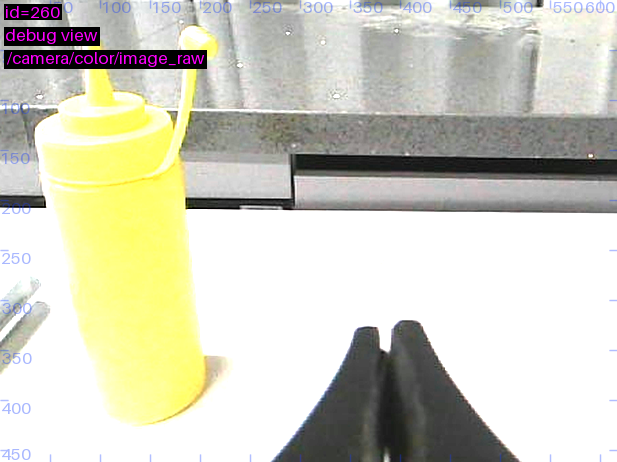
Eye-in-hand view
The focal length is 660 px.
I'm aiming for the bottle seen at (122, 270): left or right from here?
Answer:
Left.
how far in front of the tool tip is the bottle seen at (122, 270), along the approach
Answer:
~19.0 cm.
